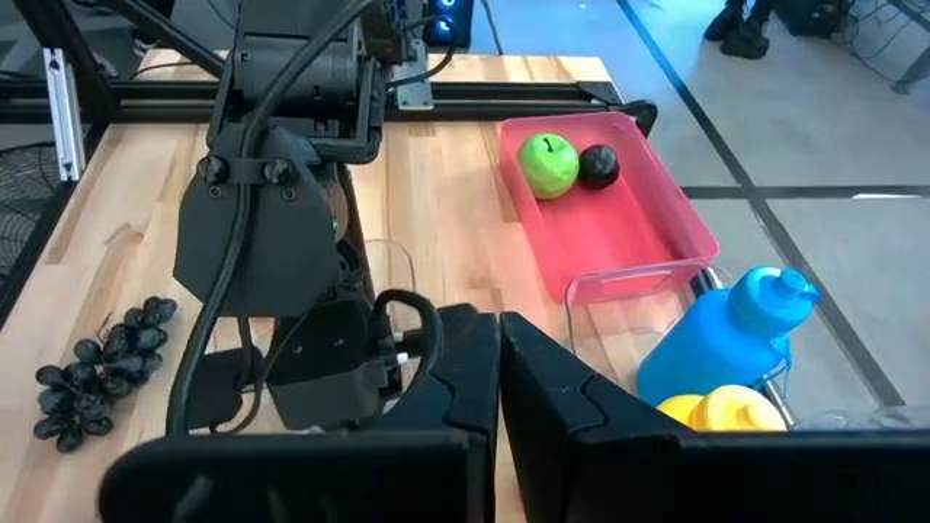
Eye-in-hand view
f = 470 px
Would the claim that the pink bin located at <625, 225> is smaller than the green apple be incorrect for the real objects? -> yes
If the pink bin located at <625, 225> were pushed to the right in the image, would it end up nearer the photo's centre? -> no
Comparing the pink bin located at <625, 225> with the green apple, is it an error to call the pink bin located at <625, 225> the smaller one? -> yes
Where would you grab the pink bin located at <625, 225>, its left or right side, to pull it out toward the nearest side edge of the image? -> right
